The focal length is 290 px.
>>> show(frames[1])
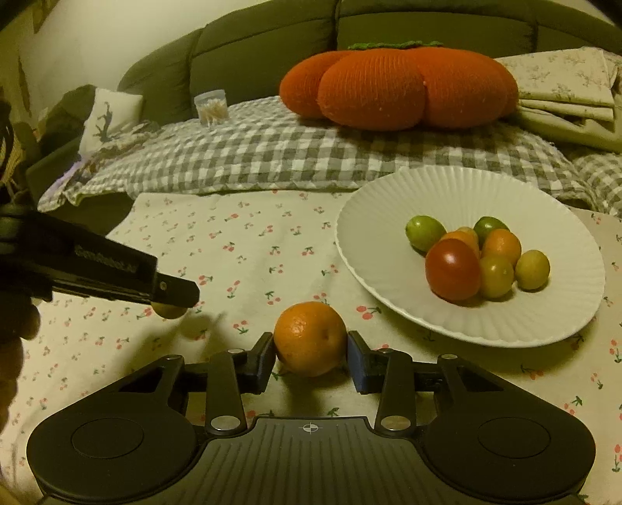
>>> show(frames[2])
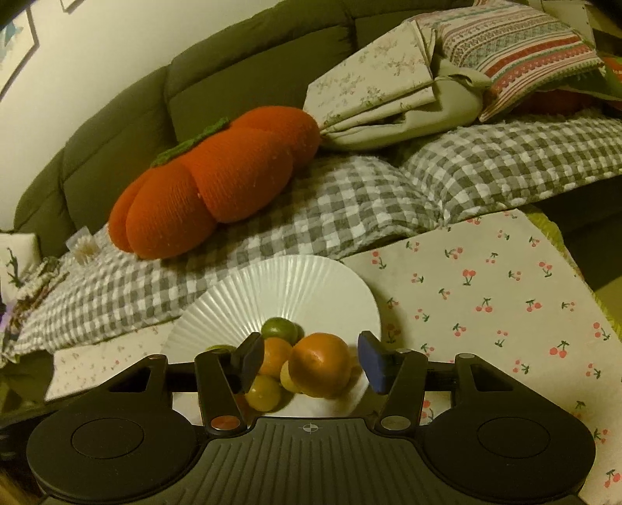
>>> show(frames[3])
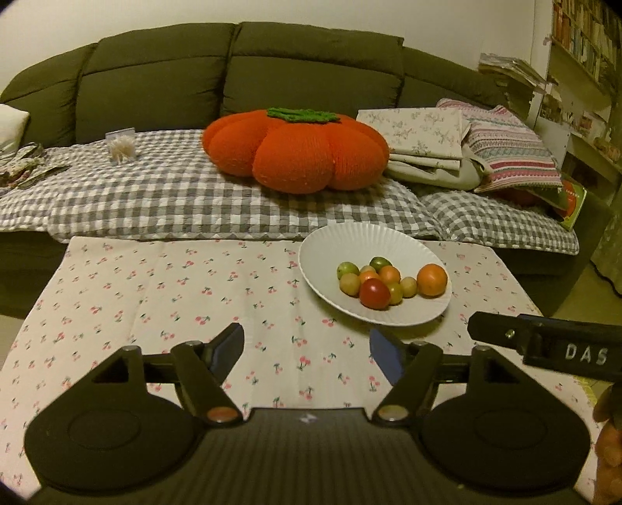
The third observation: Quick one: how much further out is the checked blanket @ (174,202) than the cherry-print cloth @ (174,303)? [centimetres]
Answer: 9.5
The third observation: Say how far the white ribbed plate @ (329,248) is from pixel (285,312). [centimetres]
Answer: 12.4
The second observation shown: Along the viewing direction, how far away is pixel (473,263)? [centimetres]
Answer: 24.0
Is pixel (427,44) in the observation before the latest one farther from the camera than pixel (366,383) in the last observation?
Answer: yep
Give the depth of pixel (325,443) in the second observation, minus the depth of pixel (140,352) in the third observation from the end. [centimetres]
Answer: -14.6
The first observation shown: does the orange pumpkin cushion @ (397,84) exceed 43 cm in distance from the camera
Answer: nope
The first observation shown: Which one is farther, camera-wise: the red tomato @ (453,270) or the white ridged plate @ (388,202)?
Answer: white ridged plate
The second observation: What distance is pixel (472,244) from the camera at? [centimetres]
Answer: 24.9
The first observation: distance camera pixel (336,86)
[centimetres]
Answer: 27.7
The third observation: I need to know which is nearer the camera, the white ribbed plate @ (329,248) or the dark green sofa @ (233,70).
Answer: white ribbed plate
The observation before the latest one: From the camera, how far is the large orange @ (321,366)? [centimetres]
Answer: 16.9
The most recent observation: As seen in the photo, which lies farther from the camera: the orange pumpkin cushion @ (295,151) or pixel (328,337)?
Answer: orange pumpkin cushion @ (295,151)
